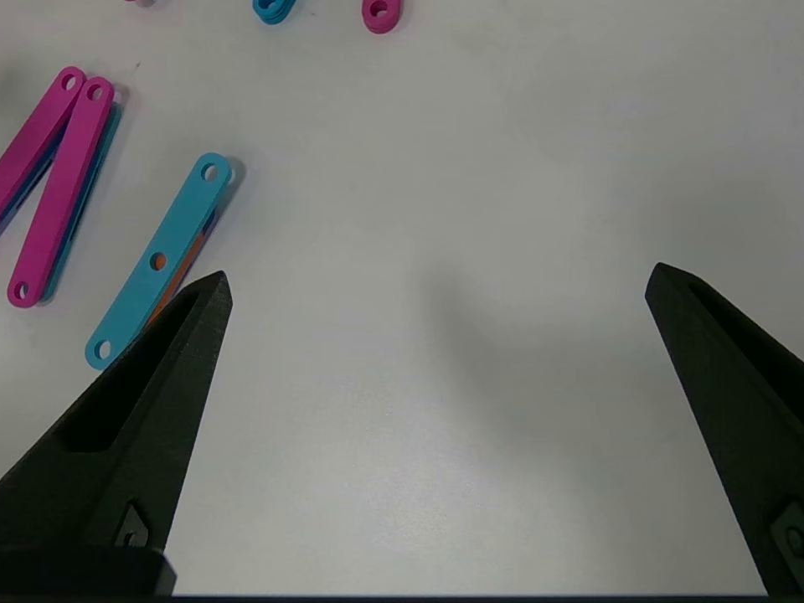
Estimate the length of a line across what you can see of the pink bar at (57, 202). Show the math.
Physical size ≈ 12.8 cm
Endpoints: (19, 306), (103, 78)
Size in pixels = √((103 − 19)² + (306 − 78)²) = 243 px
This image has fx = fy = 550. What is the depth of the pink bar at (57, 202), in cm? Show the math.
Distance = focal length × physical size ÷ size in pixels = 550 × 12.8 ÷ 243 = 29.0 cm
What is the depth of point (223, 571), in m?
0.240
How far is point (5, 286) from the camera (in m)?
0.299
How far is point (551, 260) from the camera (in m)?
0.228
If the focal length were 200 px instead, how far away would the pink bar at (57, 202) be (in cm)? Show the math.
Distance = focal length × physical size ÷ size in pixels = 200 × 12.8 ÷ 243 = 10.5 cm
